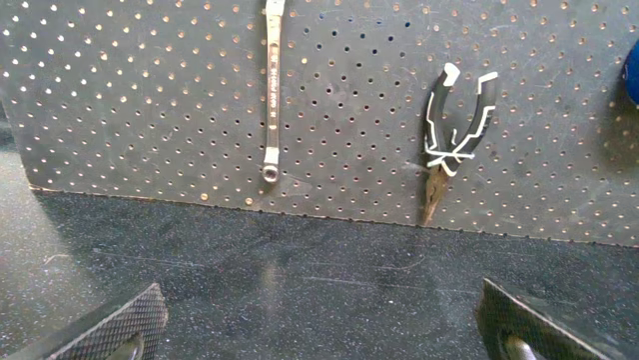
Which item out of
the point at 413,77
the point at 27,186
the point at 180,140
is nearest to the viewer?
the point at 413,77

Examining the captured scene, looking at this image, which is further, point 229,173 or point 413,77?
point 229,173

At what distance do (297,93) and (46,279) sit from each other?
27.7 centimetres

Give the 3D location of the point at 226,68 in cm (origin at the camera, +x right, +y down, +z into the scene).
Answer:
(-8.4, -10.9, 31.4)

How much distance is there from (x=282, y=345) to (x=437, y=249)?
19.5cm

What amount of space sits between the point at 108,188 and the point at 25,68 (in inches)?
5.65

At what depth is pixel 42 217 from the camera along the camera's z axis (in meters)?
0.34

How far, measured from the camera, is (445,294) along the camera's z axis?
0.961 ft

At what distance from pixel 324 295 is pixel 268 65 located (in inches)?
8.47

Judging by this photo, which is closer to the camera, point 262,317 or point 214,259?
point 262,317

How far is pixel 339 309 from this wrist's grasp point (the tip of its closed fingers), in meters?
0.19

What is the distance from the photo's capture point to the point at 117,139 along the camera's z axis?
35.3cm

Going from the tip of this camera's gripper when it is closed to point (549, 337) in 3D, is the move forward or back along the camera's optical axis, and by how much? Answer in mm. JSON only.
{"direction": "back", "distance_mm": 32}

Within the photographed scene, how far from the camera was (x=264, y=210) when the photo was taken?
38.3 centimetres

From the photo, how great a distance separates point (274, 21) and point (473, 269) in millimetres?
303

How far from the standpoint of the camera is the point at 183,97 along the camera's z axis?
329 mm

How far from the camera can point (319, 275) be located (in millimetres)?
303

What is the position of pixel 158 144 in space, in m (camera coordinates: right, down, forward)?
(-0.169, -0.040, 0.353)

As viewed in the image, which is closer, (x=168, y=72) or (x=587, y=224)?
(x=168, y=72)

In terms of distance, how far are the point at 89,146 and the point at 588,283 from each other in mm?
543

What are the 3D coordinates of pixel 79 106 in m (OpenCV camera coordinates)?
(-0.247, -0.079, 0.340)

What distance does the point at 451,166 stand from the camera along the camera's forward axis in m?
0.32

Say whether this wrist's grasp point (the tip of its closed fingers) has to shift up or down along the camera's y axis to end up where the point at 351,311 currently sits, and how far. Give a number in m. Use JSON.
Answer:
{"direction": "down", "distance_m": 0.074}

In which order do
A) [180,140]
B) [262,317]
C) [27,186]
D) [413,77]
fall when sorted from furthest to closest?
[27,186] → [180,140] → [413,77] → [262,317]

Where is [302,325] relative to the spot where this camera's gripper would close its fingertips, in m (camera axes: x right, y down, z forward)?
(-0.009, 0.079, 0.160)

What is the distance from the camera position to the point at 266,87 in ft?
1.05

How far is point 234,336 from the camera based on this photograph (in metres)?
0.24
